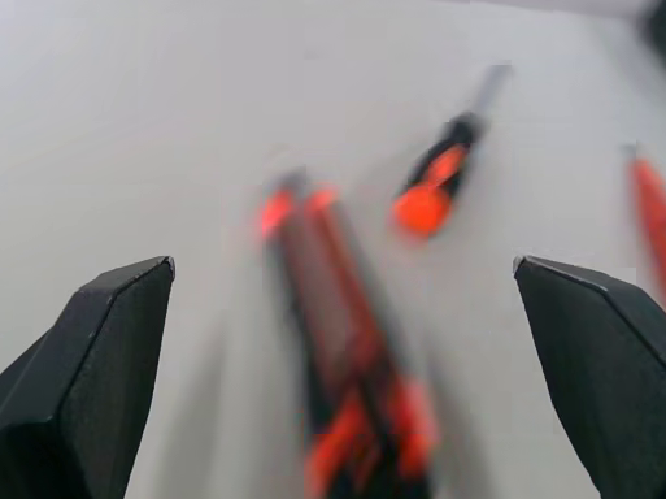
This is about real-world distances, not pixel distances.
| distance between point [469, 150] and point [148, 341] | 7.5 inches. |
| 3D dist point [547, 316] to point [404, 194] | 5.0 inches. |
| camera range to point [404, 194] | 8.5 inches. |
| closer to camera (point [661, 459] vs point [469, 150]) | Point [661, 459]. |
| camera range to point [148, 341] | 3.4 inches. |
